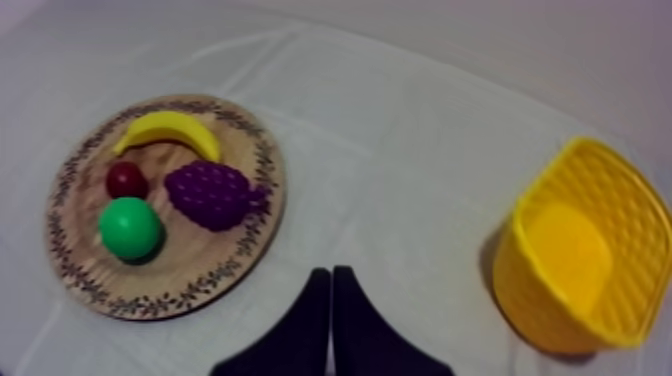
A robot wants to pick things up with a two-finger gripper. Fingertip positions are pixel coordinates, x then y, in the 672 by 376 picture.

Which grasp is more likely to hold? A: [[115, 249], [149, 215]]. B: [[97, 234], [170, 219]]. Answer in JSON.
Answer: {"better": "B", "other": "too_narrow"}

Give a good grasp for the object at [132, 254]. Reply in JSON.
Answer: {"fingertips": [[103, 260], [163, 206]]}

